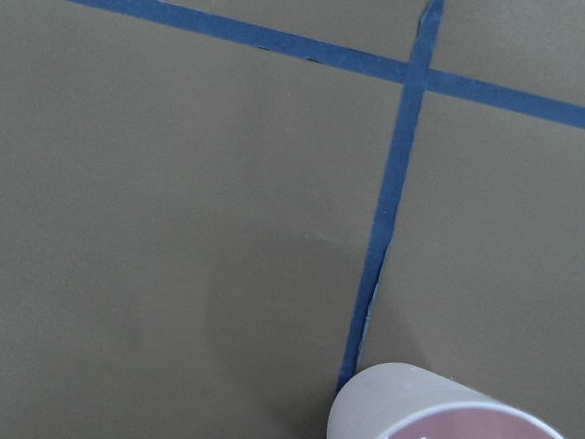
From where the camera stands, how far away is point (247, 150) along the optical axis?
212 millimetres

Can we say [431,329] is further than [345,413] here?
Yes

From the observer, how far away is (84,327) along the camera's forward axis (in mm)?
205

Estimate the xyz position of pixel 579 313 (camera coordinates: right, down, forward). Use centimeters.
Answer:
(12.9, 4.2, 21.5)

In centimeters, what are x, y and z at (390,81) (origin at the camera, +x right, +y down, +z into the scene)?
(4.5, -6.2, 21.6)

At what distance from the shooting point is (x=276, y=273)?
0.210m

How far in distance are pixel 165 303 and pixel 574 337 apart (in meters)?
0.183

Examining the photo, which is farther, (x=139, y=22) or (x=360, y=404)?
(x=139, y=22)

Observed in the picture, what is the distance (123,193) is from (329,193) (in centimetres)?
9.0

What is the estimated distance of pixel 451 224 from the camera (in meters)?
0.214

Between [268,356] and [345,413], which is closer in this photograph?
[345,413]

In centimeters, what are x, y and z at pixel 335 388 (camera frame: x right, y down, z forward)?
(1.9, 7.4, 20.9)

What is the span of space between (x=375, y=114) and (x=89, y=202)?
0.434 ft

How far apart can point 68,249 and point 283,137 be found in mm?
106

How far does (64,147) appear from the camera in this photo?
8.20 inches

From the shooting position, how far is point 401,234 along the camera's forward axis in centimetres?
21.3

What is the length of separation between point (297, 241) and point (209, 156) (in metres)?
0.054

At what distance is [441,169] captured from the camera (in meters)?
0.215

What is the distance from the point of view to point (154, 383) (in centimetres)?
20.5

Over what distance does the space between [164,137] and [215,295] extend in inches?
2.87

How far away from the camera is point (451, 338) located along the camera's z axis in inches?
8.33
